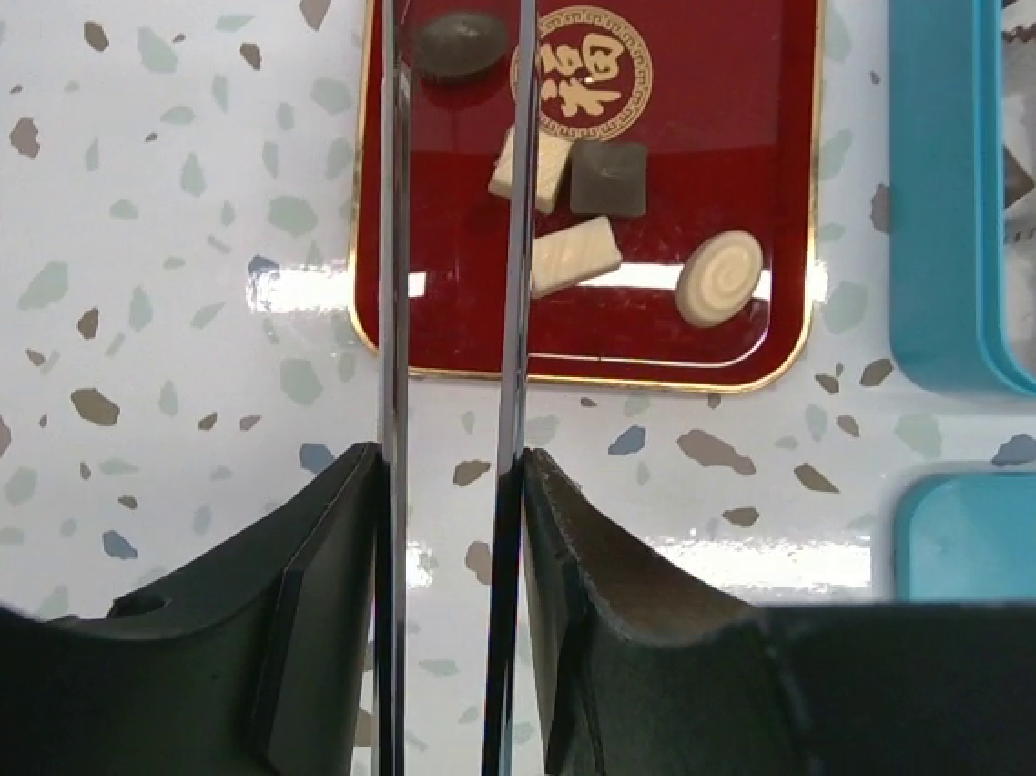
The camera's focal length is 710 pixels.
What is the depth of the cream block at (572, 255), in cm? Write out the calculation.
Actual size ≈ 3.1 cm
Opposite edges: (533, 270), (613, 241)
Size in the image = √((613 − 533)² + (270 − 241)²) = 85 px
Depth = focal length × actual size / size in the image = 710 × 3.1 / 85 = 25.9 cm
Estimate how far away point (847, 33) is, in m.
0.276
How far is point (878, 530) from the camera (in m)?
0.268
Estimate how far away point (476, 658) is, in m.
0.271
